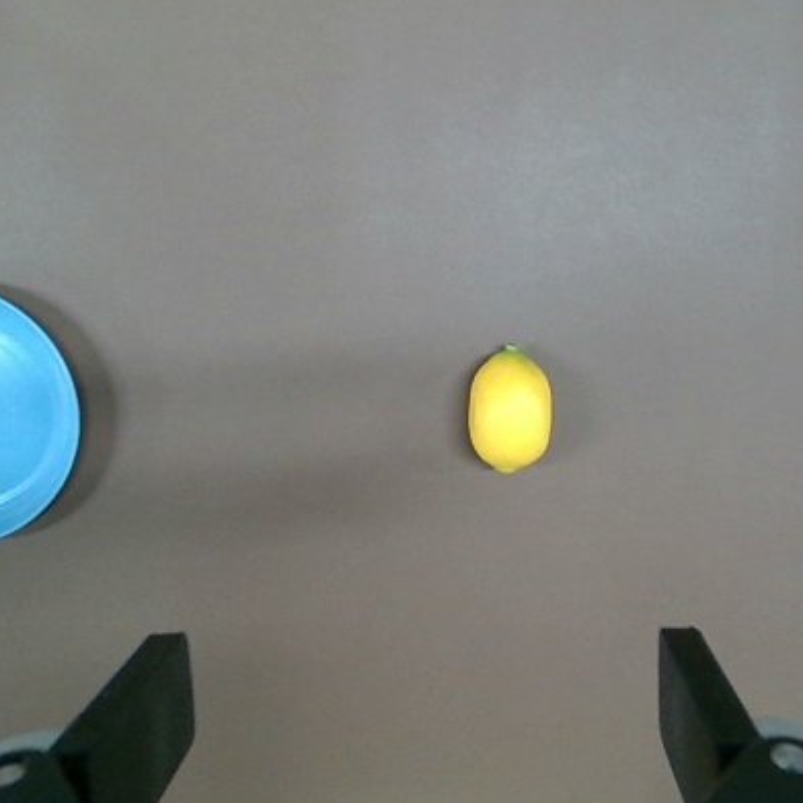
Input: To grasp the lemon, what opening width is needed?
1. 5.8 cm
2. 12.7 cm
Output: 1. 5.8 cm
Input: If I'm looking through this camera, how far away is the lemon?
1. 55.3 cm
2. 93.2 cm
Output: 1. 55.3 cm
Input: Could you tell me how long the lemon is in the real world?
1. 19.7 cm
2. 9.0 cm
Output: 2. 9.0 cm
